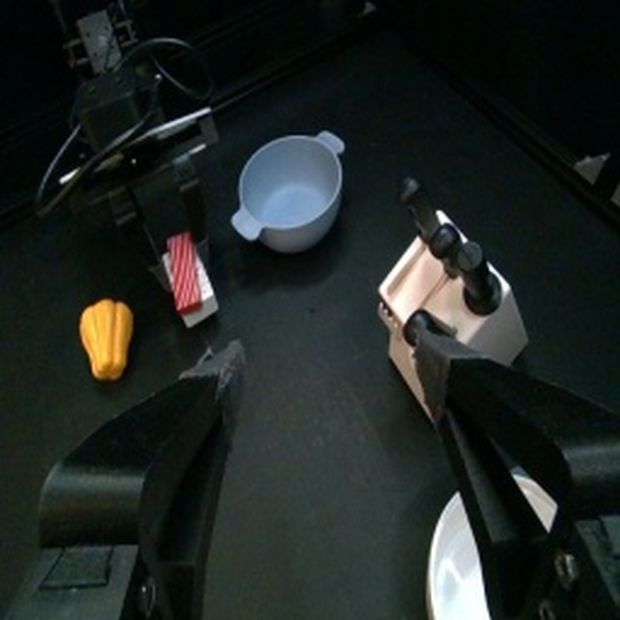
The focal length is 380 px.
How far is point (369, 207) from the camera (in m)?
0.507
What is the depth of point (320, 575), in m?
0.312
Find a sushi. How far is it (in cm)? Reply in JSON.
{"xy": [185, 274], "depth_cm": 42.9}
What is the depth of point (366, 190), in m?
0.521
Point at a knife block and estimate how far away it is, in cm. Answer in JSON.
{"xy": [449, 291], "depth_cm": 31.8}
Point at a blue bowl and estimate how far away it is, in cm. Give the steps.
Location: (291, 194)
Endpoints: (241, 179), (341, 199)
Span in the image = √((341 − 241)² + (199 − 179)²) = 102 px
True span ≈ 13.2 cm
Depth = focal length × true span ÷ span in the image = 380 × 13.2 ÷ 102 = 49.2 cm
